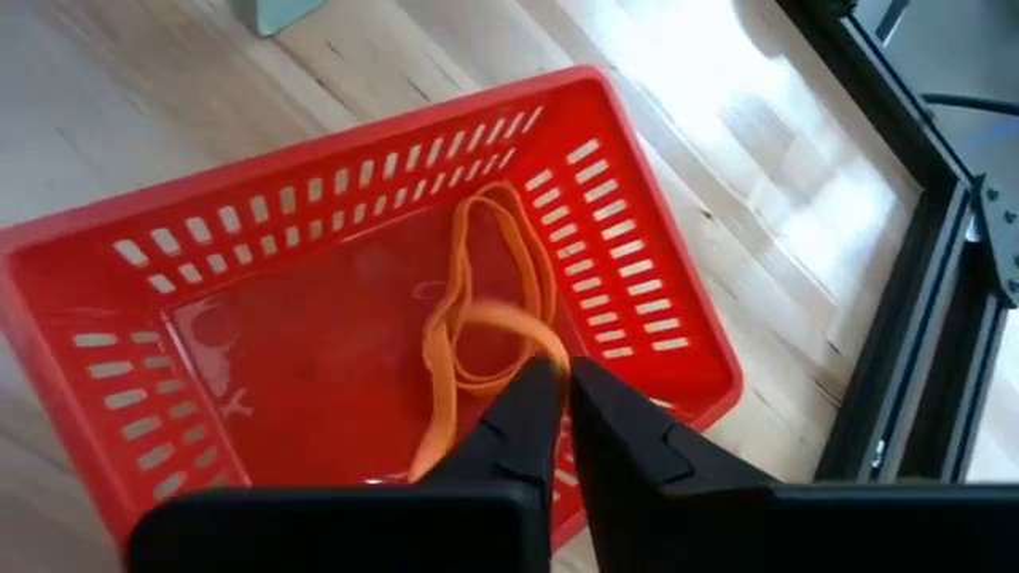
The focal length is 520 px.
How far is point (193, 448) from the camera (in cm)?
13.1
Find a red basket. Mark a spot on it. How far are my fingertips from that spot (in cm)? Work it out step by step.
Where the fingertips would meet: at (570, 373), depth ≈ 10.9 cm
Red basket: at (333, 319), depth ≈ 16.6 cm
Ahead = object depth − fingertip depth = 16.6 − 10.9 = 5.7 cm
Right of the fingertips ≈ -7.1 cm
Down from the fingertips ≈ -0.8 cm
Straight-line distance = √(ahead² + right² + down²) = √(5.7² + (-7.1)² + (-0.8)²) = 9.1 cm
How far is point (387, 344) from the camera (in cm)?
17.3
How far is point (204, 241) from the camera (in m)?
0.13
